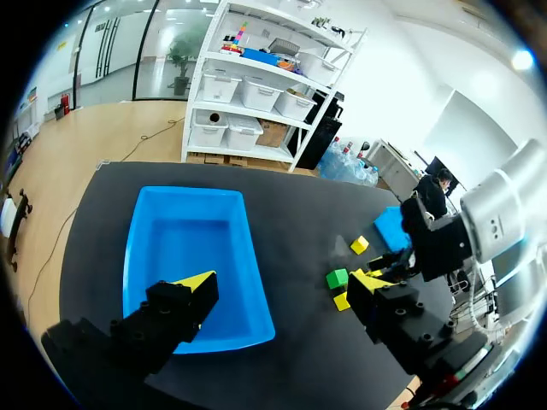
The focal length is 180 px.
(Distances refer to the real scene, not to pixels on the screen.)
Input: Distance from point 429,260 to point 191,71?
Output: 298 cm
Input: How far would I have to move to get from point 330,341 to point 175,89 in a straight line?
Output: 308 cm
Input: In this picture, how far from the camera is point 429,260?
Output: 16 cm
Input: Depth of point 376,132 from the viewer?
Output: 240 cm
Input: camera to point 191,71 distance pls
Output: 176 cm
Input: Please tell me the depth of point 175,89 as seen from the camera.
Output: 188 cm
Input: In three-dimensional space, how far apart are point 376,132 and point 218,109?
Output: 238 cm
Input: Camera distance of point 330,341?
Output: 24 cm
